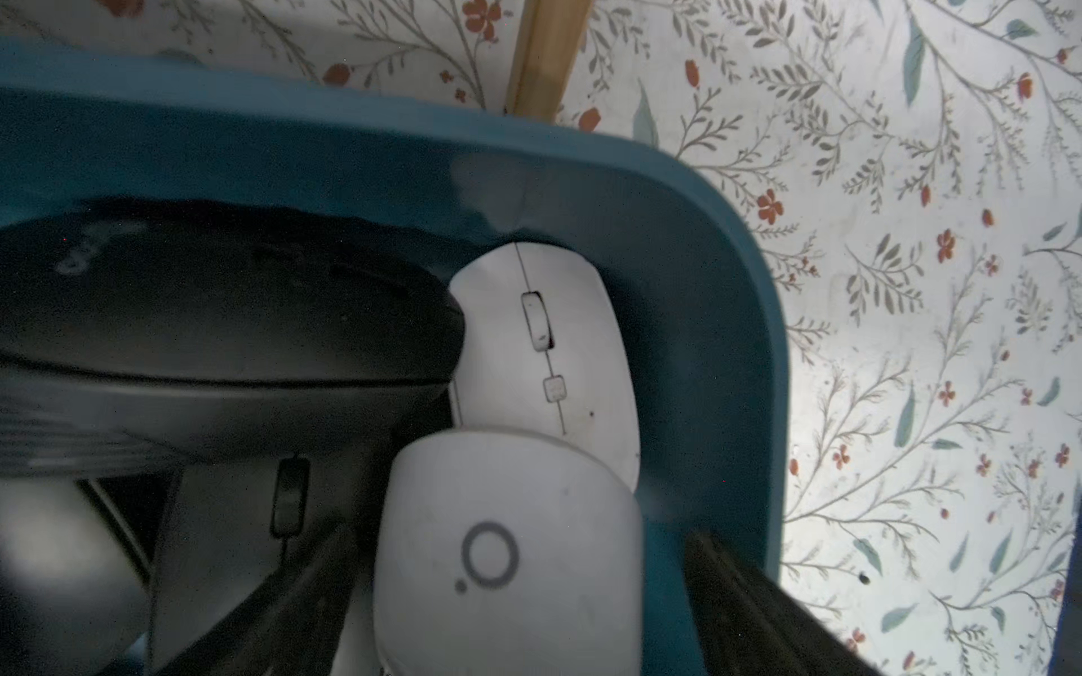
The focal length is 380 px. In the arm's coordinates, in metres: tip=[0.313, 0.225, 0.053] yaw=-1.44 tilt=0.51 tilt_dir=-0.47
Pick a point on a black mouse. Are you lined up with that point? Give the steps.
Black mouse: pixel (223, 304)
Going straight down, the gripper lands at: (528, 547)
Gap right in the image ≈ -0.059 m
Gap up in the image ≈ 0.055 m
Image right, in the arm's axes = (cos(yaw), sin(yaw)) = (cos(-1.44), sin(-1.44)) = (0.130, -0.991)
Image up, in the arm's axes = (-sin(yaw), cos(yaw)) = (0.991, 0.130)
Move = gap right × image right + gap up × image up = -0.059 × (0.130, -0.991) + 0.055 × (0.991, 0.130) = (0.047, 0.066) m
New position = tip + move = (0.313, 0.225) + (0.047, 0.066) = (0.360, 0.291) m
Distance to move = √(0.047² + 0.066²) = 0.081 m
Lined up (within 0.02 m)? 0.081 ≥ 0.02, so no
